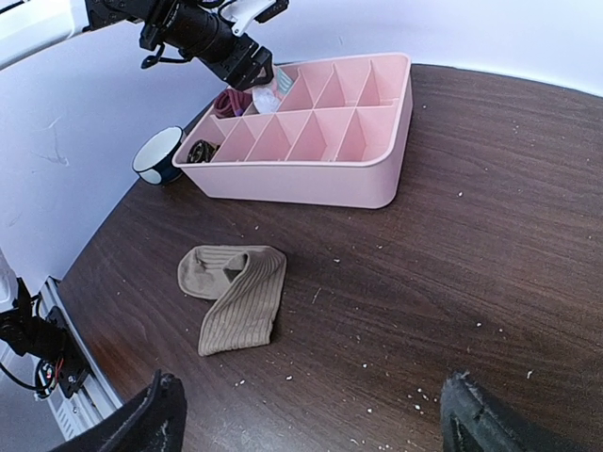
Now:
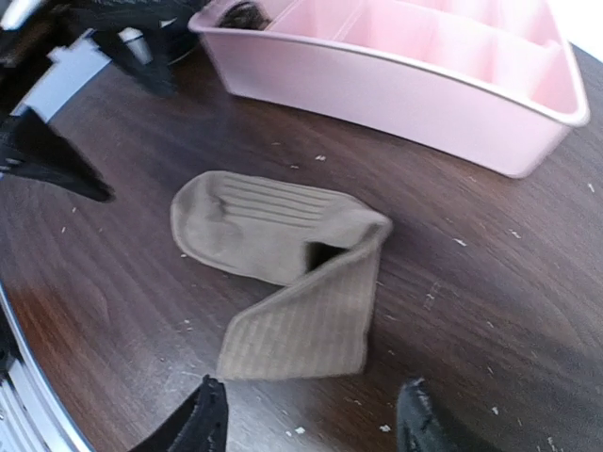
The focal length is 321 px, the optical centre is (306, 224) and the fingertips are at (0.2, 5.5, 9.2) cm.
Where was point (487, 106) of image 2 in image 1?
[321, 173]
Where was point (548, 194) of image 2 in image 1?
[413, 211]
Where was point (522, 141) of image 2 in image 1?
[358, 186]
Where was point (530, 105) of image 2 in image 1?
[343, 164]
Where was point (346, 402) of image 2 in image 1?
[266, 363]
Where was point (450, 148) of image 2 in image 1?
[330, 202]
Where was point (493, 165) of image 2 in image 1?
[360, 205]
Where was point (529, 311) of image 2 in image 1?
[388, 296]
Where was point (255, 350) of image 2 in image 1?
[215, 335]
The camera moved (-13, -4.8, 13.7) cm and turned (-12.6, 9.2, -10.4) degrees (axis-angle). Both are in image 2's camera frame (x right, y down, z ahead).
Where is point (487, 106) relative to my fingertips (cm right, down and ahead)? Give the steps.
Same point in image 1: (321, 173)
Lens distortion: too large to triangulate
Depth by eye ≈ 17.0 cm
Right of the camera ≈ 11.4 cm
Down from the camera ≈ -7.4 cm
Offset = (right, down, depth) - fingertips = (11.4, -7.4, 17.0) - (0.2, 5.5, 9.2) = (11.2, -12.9, 7.8) cm
Between the fingers? no
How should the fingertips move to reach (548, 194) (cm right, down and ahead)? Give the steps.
Same point in image 1: (413, 211)
Lens distortion: too large to triangulate
Depth by eye ≈ 21.2 cm
Right of the camera ≈ 20.1 cm
Down from the camera ≈ -2.5 cm
Offset = (right, down, depth) - fingertips = (20.1, -2.5, 21.2) - (0.2, 5.5, 9.2) = (19.9, -8.0, 12.0) cm
Between the fingers? no
